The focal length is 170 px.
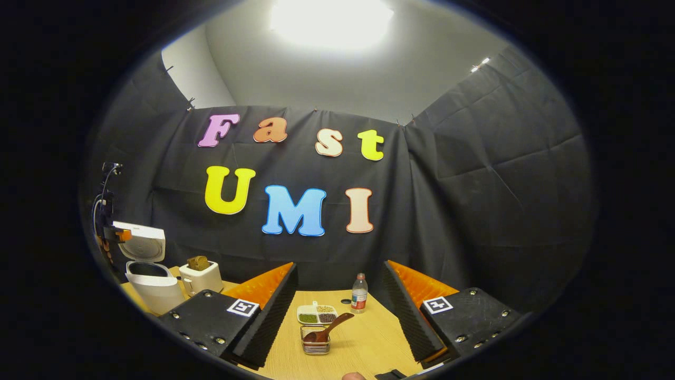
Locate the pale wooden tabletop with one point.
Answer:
(369, 338)

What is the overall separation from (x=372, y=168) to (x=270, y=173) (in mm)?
652

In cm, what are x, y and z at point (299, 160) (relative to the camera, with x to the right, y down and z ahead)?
(-24.5, -23.1, 101.4)

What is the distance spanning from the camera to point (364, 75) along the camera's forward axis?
175.5 centimetres

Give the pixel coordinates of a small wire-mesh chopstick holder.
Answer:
[315,345]

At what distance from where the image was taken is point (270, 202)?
2.948ft

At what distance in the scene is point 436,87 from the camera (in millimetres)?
1598

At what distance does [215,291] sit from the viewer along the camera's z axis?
1.575 ft

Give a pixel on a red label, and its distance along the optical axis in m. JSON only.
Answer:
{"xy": [358, 305], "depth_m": 0.529}

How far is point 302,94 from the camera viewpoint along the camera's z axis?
7.519 ft

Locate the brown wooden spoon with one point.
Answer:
(329, 328)

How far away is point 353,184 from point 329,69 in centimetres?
197.1

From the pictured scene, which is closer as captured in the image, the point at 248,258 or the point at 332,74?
the point at 248,258

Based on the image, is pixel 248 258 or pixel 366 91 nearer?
pixel 248 258

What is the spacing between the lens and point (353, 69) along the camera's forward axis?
166.2 centimetres

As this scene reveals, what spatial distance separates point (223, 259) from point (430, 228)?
1.18 metres

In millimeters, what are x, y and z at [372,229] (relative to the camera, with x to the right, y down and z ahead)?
(202, 247, 988)

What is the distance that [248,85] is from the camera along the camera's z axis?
195.2cm

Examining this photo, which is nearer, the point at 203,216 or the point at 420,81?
the point at 203,216

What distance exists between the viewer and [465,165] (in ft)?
2.26

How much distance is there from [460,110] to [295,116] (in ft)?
3.69
